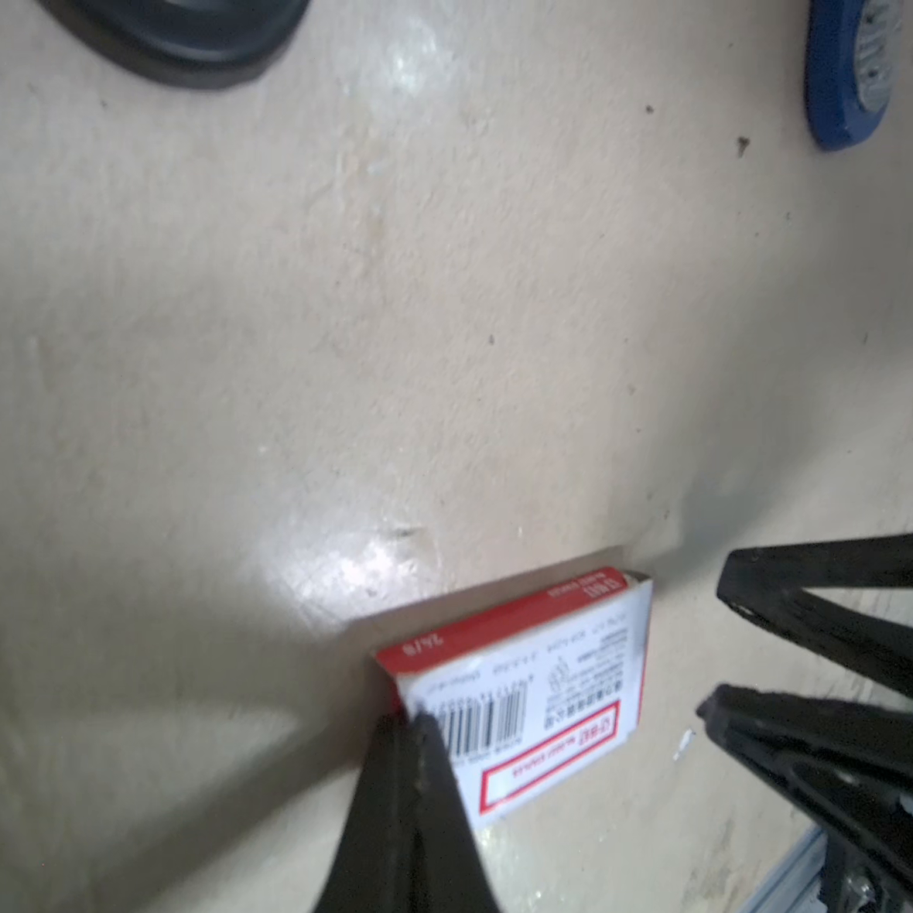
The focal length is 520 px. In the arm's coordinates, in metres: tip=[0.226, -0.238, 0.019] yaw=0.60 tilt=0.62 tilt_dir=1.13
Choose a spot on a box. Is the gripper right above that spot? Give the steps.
Box: pixel (545, 682)
Going straight down, the gripper lands at: (377, 720)
Gap right in the picture ≈ 0.033 m
Gap up in the picture ≈ 0.003 m
Picture right, in the arm's axes = (cos(yaw), sin(yaw)) = (cos(0.60), sin(0.60)) = (0.825, 0.565)
Picture up, in the arm's axes = (-sin(yaw), cos(yaw)) = (-0.565, 0.825)
Move = gap right × picture right + gap up × picture up = 0.033 × (0.825, 0.565) + 0.003 × (-0.565, 0.825) = (0.026, 0.021) m
New position = tip + move = (0.226, -0.238) + (0.026, 0.021) = (0.252, -0.217) m
Distance to move = √(0.026² + 0.021²) = 0.033 m
Lined up (within 0.02 m)? 0.033 ≥ 0.02, so no
